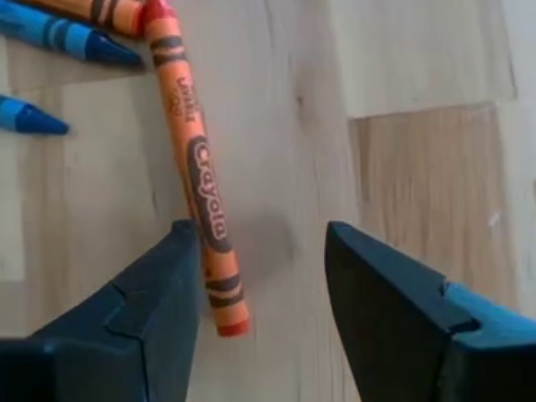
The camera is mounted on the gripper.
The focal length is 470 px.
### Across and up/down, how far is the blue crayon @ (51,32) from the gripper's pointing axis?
Left 55 millimetres, up 45 millimetres.

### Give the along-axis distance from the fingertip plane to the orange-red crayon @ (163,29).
~26 millimetres.

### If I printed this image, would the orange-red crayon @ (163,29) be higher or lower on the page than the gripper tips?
Higher.

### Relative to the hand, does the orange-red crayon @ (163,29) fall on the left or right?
Left.

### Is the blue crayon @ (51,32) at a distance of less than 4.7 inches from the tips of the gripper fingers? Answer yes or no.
Yes.

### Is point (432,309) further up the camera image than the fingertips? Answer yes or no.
No.

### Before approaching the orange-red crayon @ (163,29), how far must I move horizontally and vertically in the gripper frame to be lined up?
Left 26 millimetres, up 45 millimetres.

